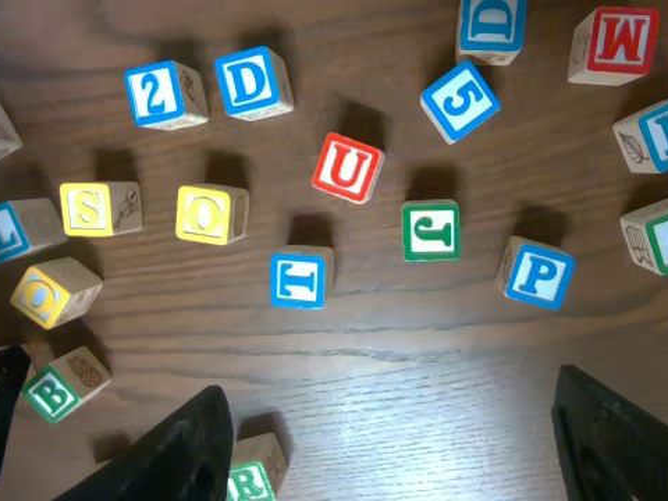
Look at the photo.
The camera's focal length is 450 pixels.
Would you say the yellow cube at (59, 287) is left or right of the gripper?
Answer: left
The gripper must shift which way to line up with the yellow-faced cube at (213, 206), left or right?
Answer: left
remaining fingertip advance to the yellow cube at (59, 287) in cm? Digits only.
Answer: 15.8
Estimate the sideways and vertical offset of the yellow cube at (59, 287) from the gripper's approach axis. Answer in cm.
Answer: 19.0 left; 6.0 down
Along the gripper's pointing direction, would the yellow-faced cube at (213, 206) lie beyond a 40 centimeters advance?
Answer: No
